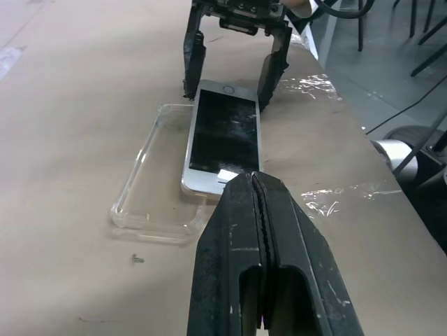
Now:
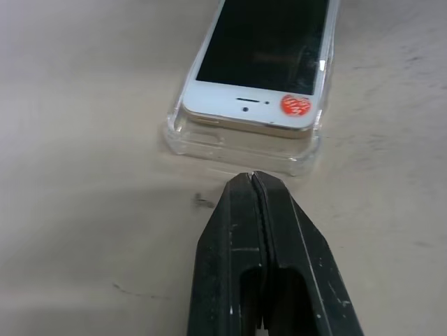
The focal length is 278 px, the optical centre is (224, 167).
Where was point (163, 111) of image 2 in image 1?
[108, 202]
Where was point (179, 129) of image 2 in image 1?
[121, 212]
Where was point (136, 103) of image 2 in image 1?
[92, 196]
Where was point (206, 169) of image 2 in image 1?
[138, 236]
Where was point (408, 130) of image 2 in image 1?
hidden
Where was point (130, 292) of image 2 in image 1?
[88, 320]
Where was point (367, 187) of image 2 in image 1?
hidden
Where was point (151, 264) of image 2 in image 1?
[102, 300]
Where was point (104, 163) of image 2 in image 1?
[69, 238]
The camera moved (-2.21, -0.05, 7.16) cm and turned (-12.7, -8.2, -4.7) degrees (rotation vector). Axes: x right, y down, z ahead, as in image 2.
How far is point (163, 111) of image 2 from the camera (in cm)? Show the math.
Match in image 1: (108, 202)
Lens distortion: small
Corrected for the turn = (108, 202) rotated by (12.7, 8.2, 4.7) degrees = (153, 132)
Disparity in y = 132 - 111 = 21 px
Pixels from centre = 132 - 167 = -35 px
Depth = (focal length * move down - pixels from centre * move ahead) / disparity = (278 * (-0.05) - (-35) * 7.16) / 21 = (-13.9 - (-250.6)) / 21 = 236.7 / 21 = 11.3 cm
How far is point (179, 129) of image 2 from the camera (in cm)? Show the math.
Match in image 1: (121, 212)
Lens distortion: small
Corrected for the turn = (121, 212) rotated by (12.7, 8.2, 4.7) degrees = (164, 143)
Disparity in x = 164 - 179 = -15 px
Pixels from centre = 164 - 224 = -60 px
Depth = (focal length * move right - pixels from centre * move ahead) / disparity = (278 * (-2.21) - (-60) * 7.16) / (-15) = (-614.38 - (-429.6)) / (-15) = -184.78 / (-15) = 12.3 cm
